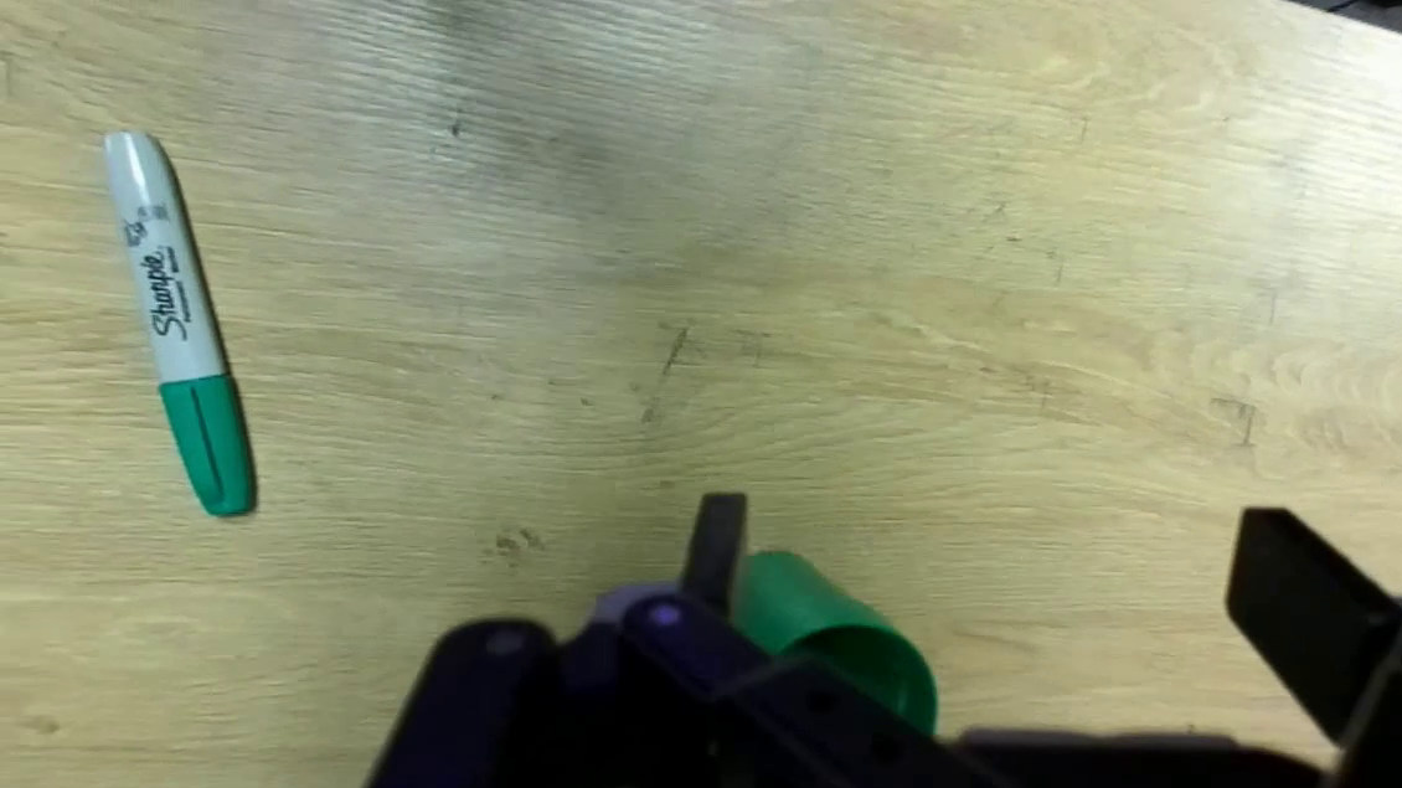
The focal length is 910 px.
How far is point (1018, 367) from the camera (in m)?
0.428
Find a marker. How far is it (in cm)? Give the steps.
Pixel: (179, 324)
Edges: (125, 131), (233, 515)
Apparent size = √((233 − 125)² + (515 − 131)²) = 399 px
Real size ≈ 14.0 cm
Depth = focal length × real size / apparent size = 910 × 14.0 / 399 = 31.9 cm
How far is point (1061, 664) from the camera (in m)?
0.463
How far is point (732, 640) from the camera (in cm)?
11.1
